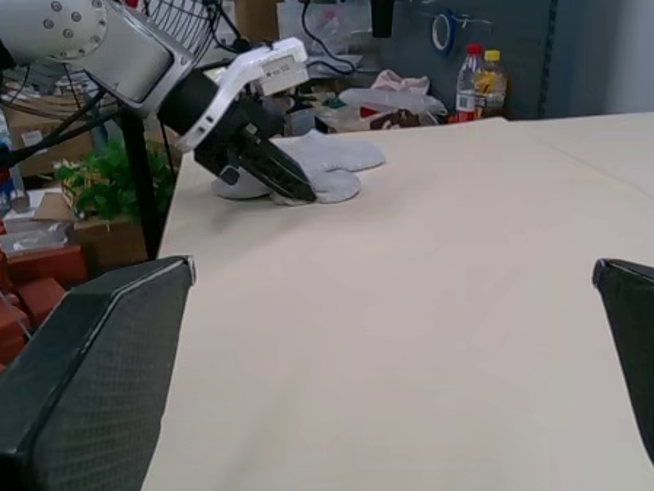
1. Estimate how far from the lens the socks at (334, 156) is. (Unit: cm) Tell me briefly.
From the viewpoint of this photo, the socks at (334, 156) is 57.8 centimetres away.
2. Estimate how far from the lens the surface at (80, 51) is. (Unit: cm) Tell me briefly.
From the viewpoint of this photo, the surface at (80, 51) is 37.5 centimetres away.
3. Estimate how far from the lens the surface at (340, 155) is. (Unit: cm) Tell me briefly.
From the viewpoint of this photo, the surface at (340, 155) is 57.8 centimetres away.
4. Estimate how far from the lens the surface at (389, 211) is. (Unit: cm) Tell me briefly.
From the viewpoint of this photo, the surface at (389, 211) is 45.9 centimetres away.
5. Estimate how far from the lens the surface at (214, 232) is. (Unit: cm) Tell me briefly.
From the viewpoint of this photo, the surface at (214, 232) is 44.9 centimetres away.
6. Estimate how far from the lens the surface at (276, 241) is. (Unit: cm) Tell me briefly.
From the viewpoint of this photo, the surface at (276, 241) is 42.6 centimetres away.
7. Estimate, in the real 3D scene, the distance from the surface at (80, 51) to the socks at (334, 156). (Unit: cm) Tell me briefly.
The distance separating the surface at (80, 51) and the socks at (334, 156) is roughly 26.5 centimetres.
